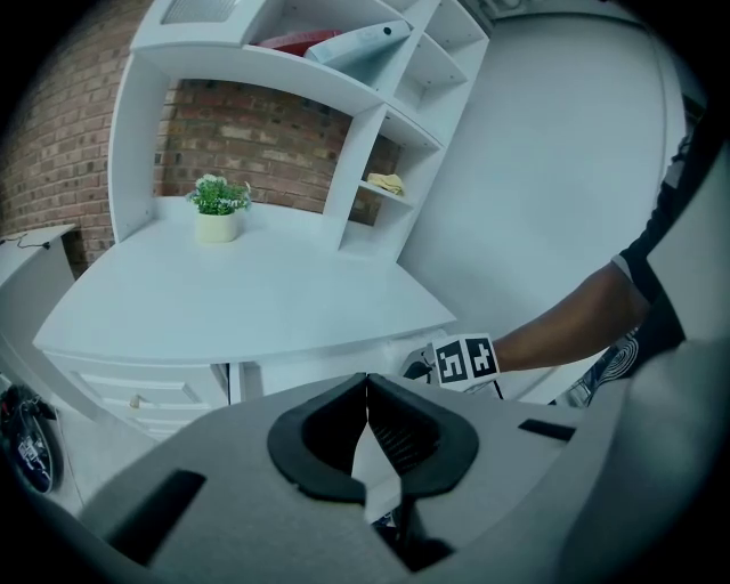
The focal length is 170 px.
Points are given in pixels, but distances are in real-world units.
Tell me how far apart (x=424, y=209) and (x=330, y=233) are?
0.69 m

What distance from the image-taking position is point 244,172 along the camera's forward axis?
51.8 centimetres

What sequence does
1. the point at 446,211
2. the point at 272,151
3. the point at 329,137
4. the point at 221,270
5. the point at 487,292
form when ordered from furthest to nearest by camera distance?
the point at 446,211, the point at 487,292, the point at 329,137, the point at 272,151, the point at 221,270

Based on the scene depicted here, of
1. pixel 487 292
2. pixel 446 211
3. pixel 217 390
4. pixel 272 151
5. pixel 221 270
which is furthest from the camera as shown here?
pixel 446 211

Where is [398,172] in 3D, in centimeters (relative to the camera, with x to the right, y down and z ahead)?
(15.0, -54.0, 70.1)

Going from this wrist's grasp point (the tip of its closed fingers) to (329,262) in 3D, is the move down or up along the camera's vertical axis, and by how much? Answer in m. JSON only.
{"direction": "up", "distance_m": 0.136}

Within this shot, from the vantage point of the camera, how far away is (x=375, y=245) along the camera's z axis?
80.9 cm

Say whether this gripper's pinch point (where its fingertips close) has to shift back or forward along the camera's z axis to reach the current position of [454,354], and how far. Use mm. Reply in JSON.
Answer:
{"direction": "forward", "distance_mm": 89}

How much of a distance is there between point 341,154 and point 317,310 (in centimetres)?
61.2

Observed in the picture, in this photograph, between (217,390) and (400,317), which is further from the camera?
(400,317)

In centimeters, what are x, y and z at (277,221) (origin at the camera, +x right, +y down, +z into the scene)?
(-34.9, -26.8, 61.3)

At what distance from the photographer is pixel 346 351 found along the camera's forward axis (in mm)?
422

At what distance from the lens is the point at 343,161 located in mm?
543

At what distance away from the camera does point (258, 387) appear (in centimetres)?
27.5

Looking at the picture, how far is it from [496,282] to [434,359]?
0.66 m

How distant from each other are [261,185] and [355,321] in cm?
67.6

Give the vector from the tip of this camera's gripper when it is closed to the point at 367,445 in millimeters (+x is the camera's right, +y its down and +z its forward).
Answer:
(-5, 243, 152)

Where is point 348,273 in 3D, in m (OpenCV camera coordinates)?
(-0.052, -0.049, 0.510)

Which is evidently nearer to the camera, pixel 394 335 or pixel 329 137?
pixel 394 335

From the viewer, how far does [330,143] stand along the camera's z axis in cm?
59.3

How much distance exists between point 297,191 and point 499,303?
1.02 meters

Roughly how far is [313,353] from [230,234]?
1.412 feet

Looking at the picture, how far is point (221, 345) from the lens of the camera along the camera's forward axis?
7.94 inches

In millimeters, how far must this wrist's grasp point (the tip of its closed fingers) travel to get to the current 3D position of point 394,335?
275

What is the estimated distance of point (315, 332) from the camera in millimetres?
292

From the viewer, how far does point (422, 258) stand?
1.03 metres

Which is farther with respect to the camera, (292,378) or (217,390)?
(292,378)
